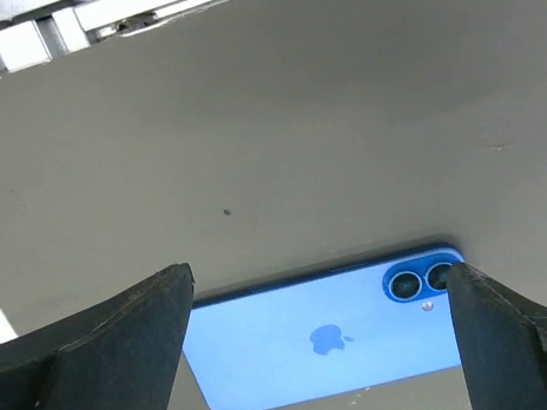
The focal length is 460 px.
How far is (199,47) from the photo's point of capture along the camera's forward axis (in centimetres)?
19.3

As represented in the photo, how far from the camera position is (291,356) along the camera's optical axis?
0.235m

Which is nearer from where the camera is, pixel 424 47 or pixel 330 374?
pixel 424 47

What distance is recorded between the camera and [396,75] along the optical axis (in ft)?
0.627

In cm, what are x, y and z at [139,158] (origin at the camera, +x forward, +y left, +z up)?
(21.0, 5.9, 2.1)

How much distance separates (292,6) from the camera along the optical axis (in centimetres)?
18.5

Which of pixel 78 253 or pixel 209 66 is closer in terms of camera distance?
pixel 209 66

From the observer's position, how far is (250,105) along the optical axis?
0.199m

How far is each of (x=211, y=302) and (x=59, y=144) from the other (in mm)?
99

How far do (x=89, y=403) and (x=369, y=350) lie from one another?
17.0cm

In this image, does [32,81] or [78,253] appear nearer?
[32,81]

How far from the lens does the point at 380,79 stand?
0.192 metres

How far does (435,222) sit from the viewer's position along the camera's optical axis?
0.695ft

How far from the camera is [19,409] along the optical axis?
2.71 inches

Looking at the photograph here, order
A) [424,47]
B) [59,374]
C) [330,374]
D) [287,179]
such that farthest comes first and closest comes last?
[330,374], [287,179], [424,47], [59,374]

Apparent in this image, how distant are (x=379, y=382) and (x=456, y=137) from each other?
13.3 centimetres

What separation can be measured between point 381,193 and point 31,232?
0.543 feet

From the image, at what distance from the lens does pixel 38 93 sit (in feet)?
0.669

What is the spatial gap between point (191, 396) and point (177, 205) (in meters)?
0.112

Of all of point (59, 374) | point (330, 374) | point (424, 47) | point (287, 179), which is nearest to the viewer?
point (59, 374)

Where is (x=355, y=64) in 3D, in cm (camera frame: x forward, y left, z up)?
(19.1, -3.4, 5.9)

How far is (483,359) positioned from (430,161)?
11.0cm

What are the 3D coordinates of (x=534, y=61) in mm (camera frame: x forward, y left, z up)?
(185, -110, 61)
